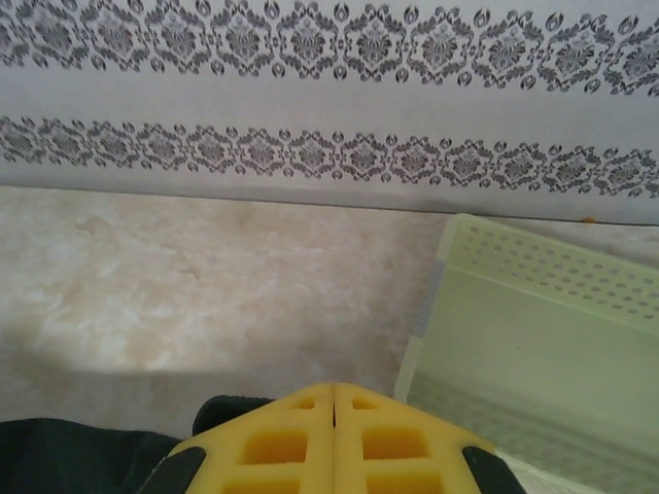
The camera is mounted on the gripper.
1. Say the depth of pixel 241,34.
Looks like 363 millimetres.
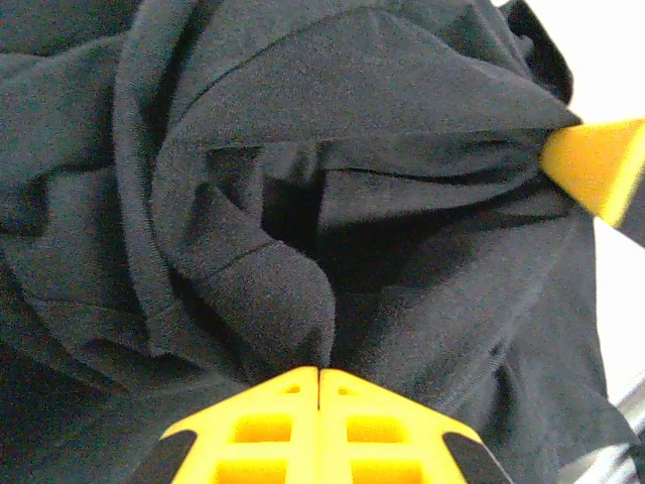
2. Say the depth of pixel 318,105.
Looks like 103 millimetres.
